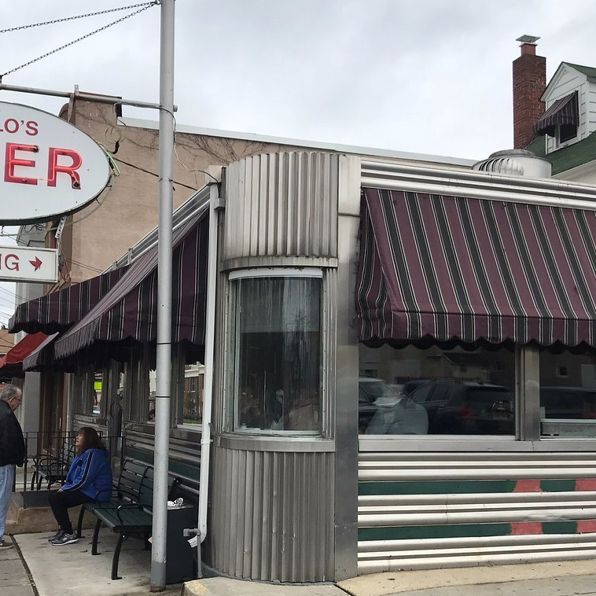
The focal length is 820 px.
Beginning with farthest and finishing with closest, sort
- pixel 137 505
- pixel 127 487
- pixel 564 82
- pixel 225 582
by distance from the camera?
1. pixel 564 82
2. pixel 127 487
3. pixel 137 505
4. pixel 225 582

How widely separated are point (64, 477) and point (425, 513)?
20.3 feet

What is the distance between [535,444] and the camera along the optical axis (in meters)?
7.38

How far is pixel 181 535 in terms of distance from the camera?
696 cm

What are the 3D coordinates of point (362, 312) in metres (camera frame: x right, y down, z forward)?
(0.53, 0.12, 6.77)

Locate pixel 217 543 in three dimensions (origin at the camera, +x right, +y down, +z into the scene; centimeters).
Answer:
(-68, 208, 686)

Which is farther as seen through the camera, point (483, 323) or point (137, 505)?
point (137, 505)

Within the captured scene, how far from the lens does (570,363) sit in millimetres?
7786

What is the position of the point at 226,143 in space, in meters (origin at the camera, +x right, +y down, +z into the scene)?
(-1.66, -3.55, 19.07)

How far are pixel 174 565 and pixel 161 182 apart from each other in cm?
329

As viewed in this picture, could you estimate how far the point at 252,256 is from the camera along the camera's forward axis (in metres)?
6.97

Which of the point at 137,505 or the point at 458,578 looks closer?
the point at 458,578

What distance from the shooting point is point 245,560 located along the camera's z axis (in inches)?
261

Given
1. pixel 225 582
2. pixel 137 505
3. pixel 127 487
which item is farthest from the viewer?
pixel 127 487

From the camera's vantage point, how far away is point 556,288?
286 inches

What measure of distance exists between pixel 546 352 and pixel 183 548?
3.75 m

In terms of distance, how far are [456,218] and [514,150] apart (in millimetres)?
3188

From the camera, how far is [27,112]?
25.3ft

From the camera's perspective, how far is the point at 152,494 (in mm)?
8433

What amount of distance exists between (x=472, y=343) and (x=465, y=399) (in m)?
0.51

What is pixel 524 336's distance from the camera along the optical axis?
22.4ft

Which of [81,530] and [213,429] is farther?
[81,530]

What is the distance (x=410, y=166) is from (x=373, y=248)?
0.97 m
